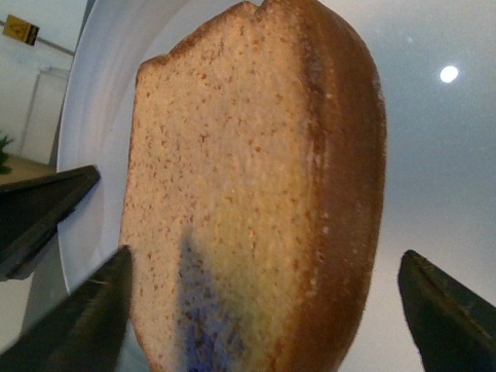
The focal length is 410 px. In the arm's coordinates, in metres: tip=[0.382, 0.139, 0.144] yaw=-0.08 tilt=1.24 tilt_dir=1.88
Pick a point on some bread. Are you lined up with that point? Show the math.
Bread: at (252, 187)
Where the gripper would land if lowered vertically: (263, 262)
Offset right in the image: about 0.010 m, ignoring height (the point only appears left of the landing spot because of the viewpoint)
Offset up in the image: about 0.012 m
Image right, in the arm's axes = (cos(yaw), sin(yaw)) = (cos(-0.08), sin(-0.08)) = (0.997, -0.080)
Image up, in the arm's axes = (-sin(yaw), cos(yaw)) = (0.080, 0.997)
Move = offset right * image right + offset up * image up = 0.010 * (0.997, -0.080) + 0.012 * (0.080, 0.997) = (0.011, 0.011) m
New position = tip + move = (0.382, 0.139) + (0.011, 0.011) = (0.393, 0.150) m
Length of the move = sqrt(0.011^2 + 0.011^2) = 0.016 m
Lined up (within 0.02 m)? 0.016 < 0.02, so yes
